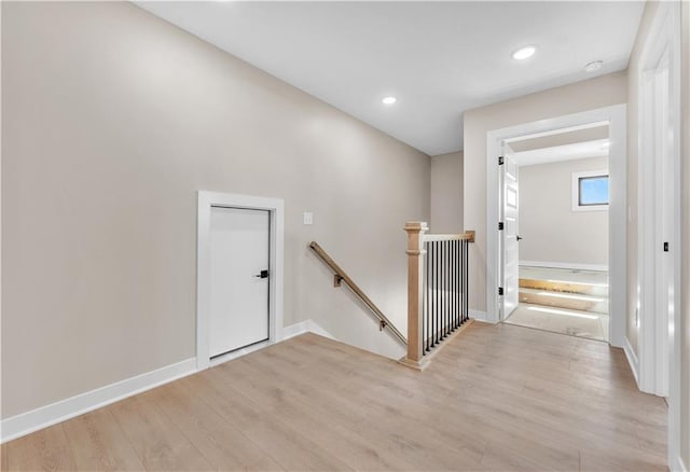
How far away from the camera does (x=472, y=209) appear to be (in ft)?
11.6

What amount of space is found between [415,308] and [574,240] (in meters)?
5.83

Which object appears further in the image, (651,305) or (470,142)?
(470,142)

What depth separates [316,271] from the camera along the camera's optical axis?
3.22m

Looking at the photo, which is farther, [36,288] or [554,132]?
[554,132]

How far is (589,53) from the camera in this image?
2.39m

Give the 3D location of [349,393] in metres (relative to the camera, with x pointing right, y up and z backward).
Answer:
(0.03, -0.99, -1.90)

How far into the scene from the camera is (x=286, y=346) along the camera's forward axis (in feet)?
8.77

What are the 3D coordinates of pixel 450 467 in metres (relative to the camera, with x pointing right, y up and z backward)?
(0.46, -1.00, -1.31)

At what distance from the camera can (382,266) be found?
436cm

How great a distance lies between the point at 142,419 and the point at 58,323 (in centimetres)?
71

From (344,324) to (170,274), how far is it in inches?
79.7

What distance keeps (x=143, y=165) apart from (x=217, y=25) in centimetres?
112

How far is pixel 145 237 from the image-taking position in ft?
6.58

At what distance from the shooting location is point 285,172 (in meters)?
2.91

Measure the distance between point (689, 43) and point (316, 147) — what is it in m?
2.67

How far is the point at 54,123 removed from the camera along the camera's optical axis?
1666 mm

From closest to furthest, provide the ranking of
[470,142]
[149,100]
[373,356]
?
[149,100]
[373,356]
[470,142]

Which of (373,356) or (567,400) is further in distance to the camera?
(373,356)

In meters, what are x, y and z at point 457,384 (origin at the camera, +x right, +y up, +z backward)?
(0.75, -0.99, -2.01)

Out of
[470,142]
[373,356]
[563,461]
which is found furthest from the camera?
[470,142]

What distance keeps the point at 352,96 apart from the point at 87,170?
2.42m

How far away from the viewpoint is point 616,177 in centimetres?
263
